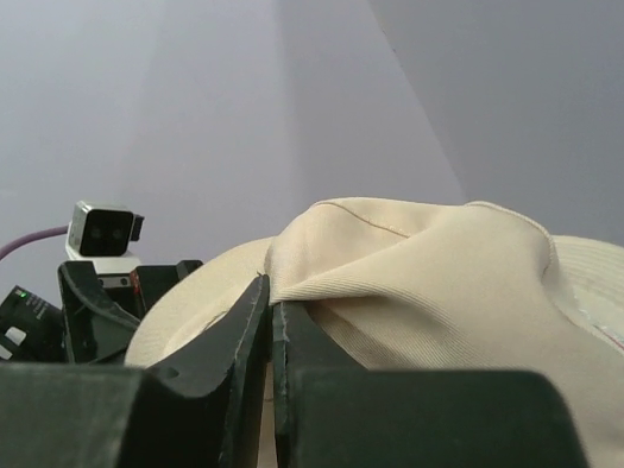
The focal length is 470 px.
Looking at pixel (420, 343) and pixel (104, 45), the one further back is pixel (104, 45).
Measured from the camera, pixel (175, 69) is 68 cm away.
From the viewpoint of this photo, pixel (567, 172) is 65 cm away.
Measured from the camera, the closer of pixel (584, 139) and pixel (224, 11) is pixel (584, 139).
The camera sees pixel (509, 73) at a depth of 62 cm.
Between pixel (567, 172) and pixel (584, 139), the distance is 7 cm.
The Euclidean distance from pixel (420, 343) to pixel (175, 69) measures 66 cm.
